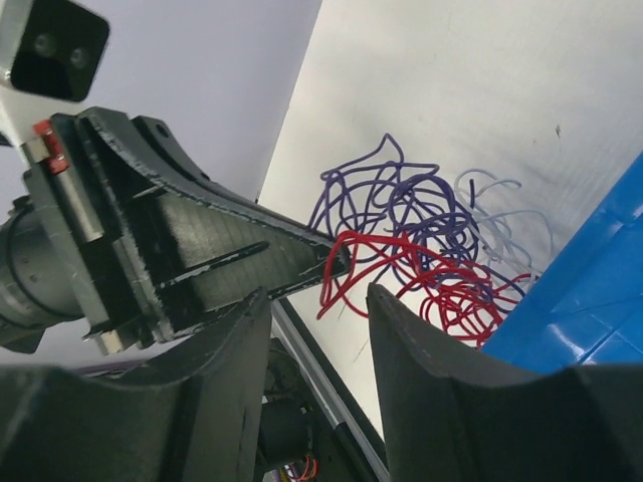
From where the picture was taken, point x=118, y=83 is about 42 cm away.
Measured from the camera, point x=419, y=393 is 6 cm away.
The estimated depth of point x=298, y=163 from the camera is 45 cm.
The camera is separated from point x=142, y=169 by 15 cm.
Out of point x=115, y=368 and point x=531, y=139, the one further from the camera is point x=115, y=368.
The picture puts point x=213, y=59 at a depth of 45 cm.
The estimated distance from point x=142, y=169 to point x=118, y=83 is 34 cm.
